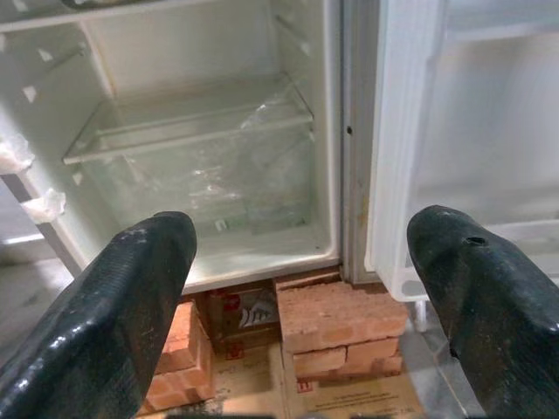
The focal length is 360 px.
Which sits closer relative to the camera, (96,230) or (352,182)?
(352,182)

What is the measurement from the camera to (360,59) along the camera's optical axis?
1.243ft

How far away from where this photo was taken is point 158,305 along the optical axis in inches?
2.93

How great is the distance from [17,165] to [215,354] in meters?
0.521

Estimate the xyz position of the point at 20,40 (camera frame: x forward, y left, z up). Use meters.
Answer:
(0.464, 0.341, 0.220)

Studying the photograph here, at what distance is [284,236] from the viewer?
67.2 centimetres

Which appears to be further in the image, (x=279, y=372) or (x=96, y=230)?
(x=279, y=372)

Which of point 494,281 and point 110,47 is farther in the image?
point 110,47

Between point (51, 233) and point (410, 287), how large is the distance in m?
0.497

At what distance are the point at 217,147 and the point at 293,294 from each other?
0.929 ft

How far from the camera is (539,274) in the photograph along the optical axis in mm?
64

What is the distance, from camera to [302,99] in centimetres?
58.8

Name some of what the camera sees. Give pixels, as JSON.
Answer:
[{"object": "clear crisper drawer", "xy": [200, 165]}]

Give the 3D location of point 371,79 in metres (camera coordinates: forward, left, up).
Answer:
(0.387, -0.097, 0.141)

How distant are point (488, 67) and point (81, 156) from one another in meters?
0.541

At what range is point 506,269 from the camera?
65mm

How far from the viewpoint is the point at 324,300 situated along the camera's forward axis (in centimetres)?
61.2

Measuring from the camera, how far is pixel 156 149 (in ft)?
1.798
